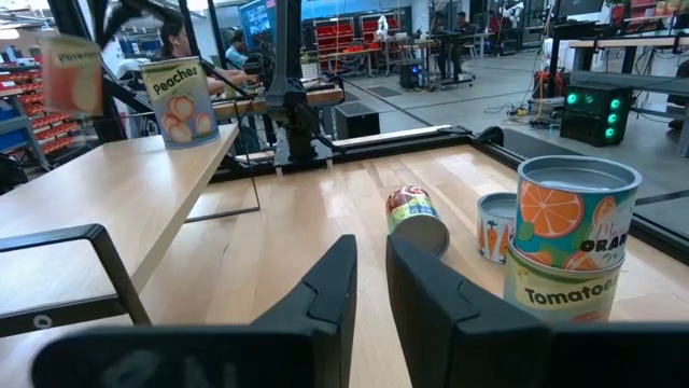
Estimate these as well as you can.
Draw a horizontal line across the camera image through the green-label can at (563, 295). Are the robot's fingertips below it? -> No.
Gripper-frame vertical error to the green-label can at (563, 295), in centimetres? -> It's 7.8 cm down.
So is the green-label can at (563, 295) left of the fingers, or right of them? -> Going by the photo, right.
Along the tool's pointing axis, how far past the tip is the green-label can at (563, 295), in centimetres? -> Approximately 8.4 cm.
